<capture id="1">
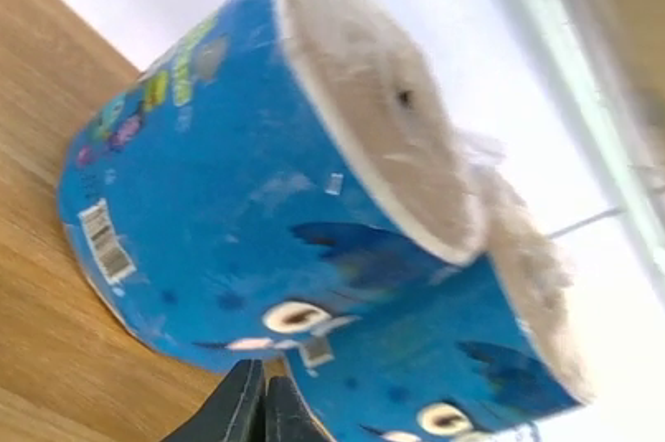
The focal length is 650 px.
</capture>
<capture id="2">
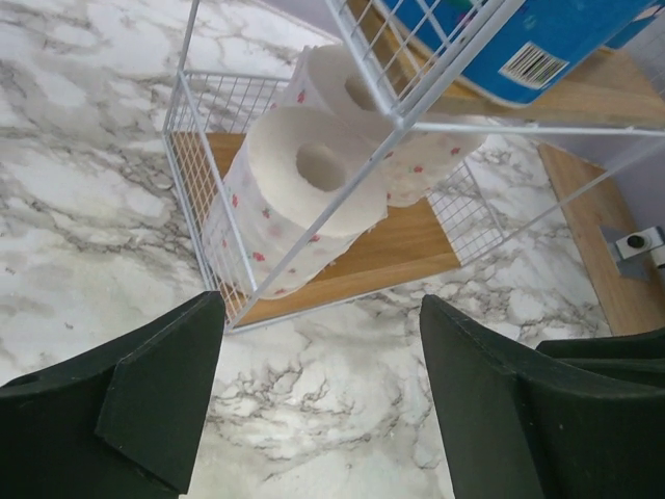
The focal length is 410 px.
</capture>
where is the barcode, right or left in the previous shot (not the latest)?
left

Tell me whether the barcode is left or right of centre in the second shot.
right

